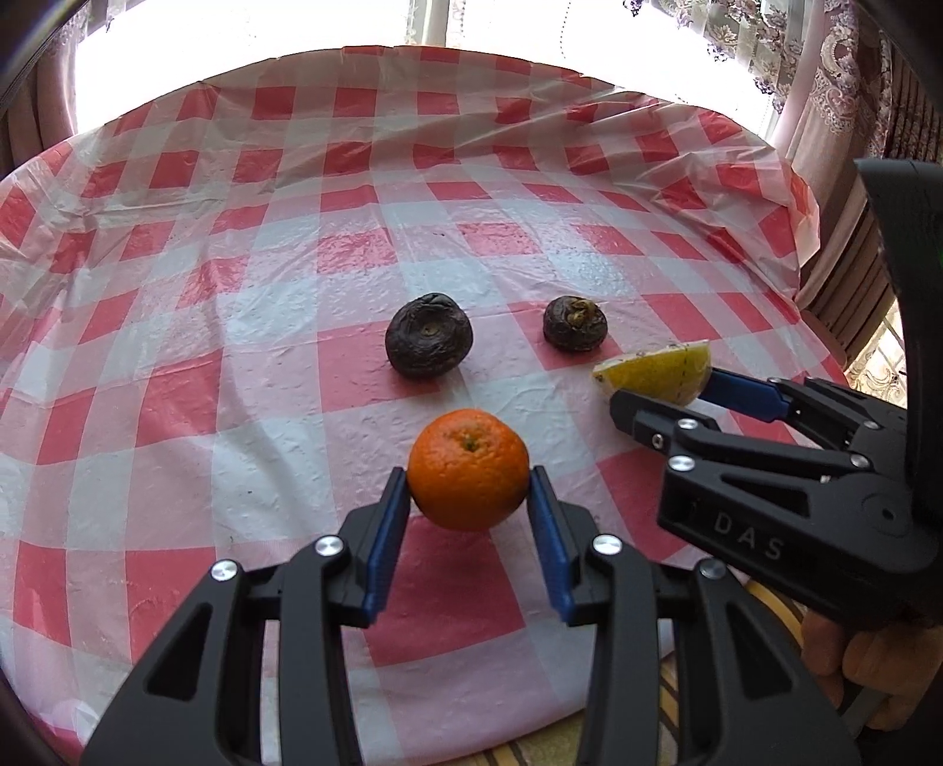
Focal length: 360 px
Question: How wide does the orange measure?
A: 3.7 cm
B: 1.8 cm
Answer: A

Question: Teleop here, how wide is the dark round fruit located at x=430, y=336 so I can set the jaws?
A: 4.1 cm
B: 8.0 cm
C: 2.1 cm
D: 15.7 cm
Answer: A

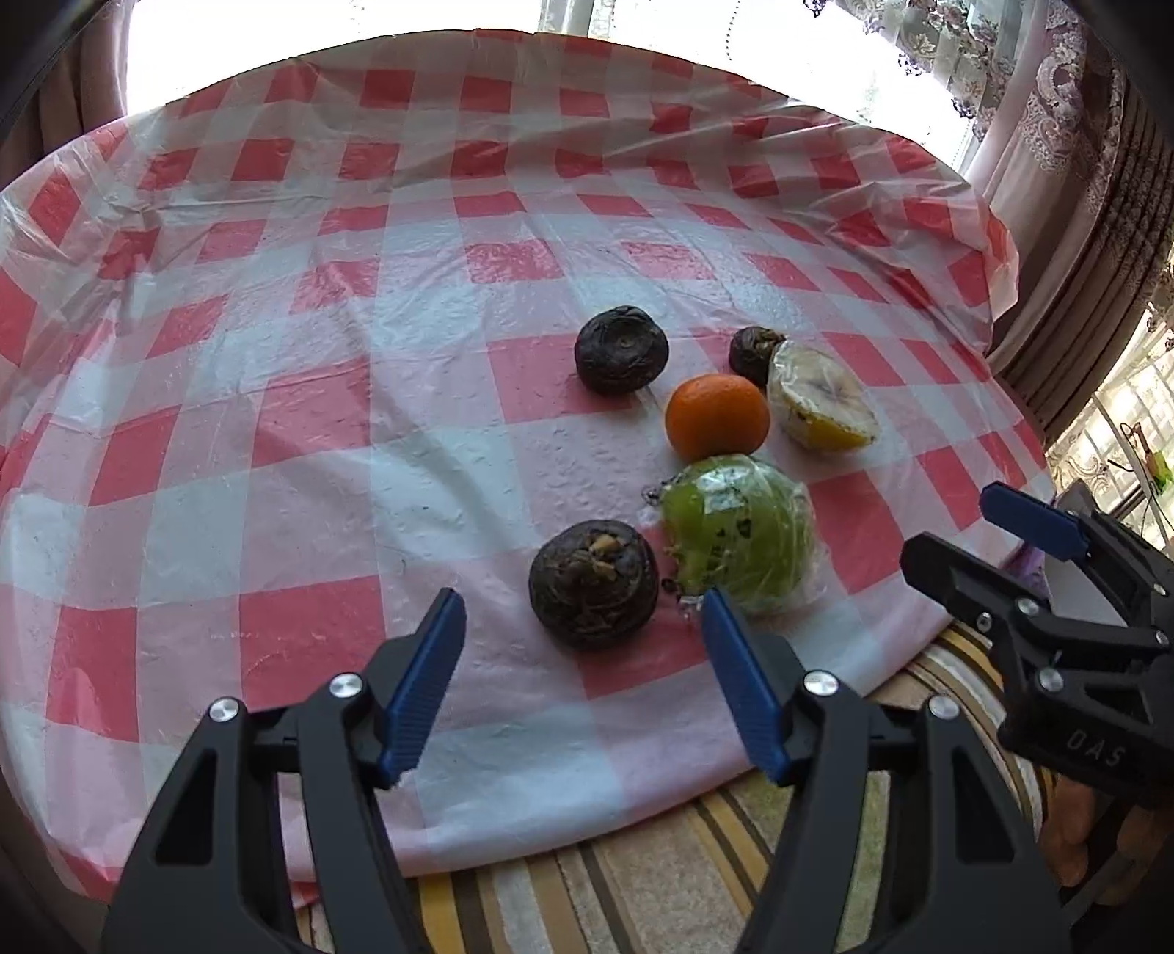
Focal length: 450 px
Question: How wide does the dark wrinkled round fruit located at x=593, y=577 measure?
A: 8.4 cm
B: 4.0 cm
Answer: B

